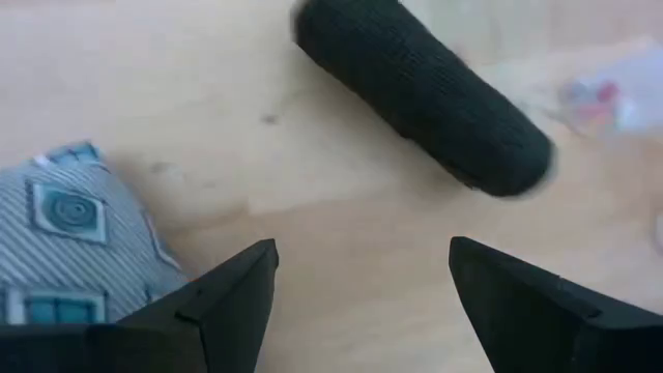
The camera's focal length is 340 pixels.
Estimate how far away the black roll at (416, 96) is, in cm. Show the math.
True size ≈ 3.2 cm
Edge pixels: (391, 126), (453, 54)
Size in pixels = √((453 − 391)² + (126 − 54)²) = 95 px
Distance = focal length × true size / size in pixels = 340 × 3.2 / 95 = 11.5 cm
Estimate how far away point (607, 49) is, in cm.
16.0
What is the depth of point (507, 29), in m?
0.15
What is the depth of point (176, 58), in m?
0.13
